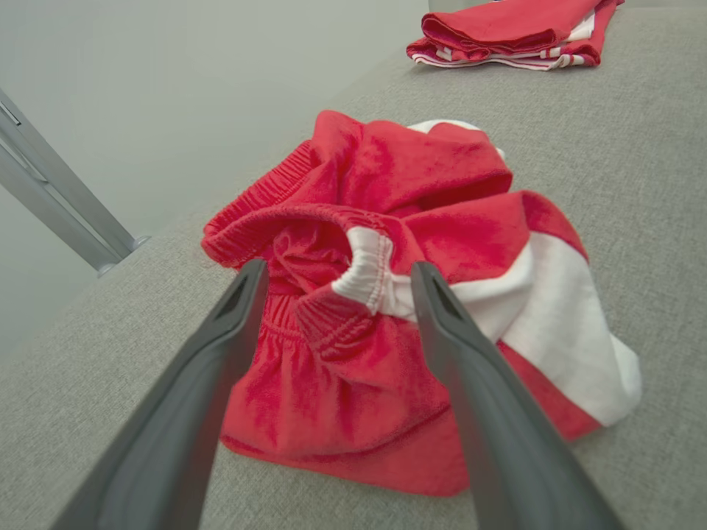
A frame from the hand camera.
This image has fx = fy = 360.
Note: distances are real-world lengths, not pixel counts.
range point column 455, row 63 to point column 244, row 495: 406 mm
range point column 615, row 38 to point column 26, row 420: 561 mm
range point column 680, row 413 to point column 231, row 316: 164 mm
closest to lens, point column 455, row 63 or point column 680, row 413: Point column 680, row 413
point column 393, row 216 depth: 145 mm
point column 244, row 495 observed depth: 144 mm
